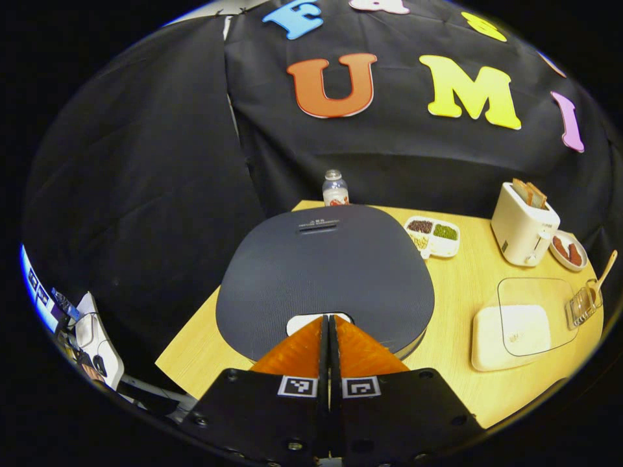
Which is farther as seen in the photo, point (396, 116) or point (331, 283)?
point (396, 116)

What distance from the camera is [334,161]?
70.5 centimetres

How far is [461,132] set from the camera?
0.45 metres

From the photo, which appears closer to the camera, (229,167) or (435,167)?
(435,167)

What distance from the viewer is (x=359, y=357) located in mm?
87

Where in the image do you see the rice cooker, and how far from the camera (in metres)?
[325,272], 0.193 metres

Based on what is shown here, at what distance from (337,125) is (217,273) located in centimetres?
84.6

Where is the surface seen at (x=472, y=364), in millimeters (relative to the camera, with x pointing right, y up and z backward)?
(240, -234, -183)

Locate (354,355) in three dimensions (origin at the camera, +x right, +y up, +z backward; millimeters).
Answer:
(21, -73, -90)

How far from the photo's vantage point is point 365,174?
2.261ft

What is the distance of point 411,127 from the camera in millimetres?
521

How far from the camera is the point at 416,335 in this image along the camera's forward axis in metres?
0.12

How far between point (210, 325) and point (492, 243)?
0.73 m

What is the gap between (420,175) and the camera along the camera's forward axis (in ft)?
1.99

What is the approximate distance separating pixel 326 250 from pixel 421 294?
0.11 metres

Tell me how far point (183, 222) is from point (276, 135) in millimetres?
522

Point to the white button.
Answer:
[300,324]

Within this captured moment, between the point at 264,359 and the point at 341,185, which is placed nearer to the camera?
the point at 264,359

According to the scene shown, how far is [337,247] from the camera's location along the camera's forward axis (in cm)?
21.9
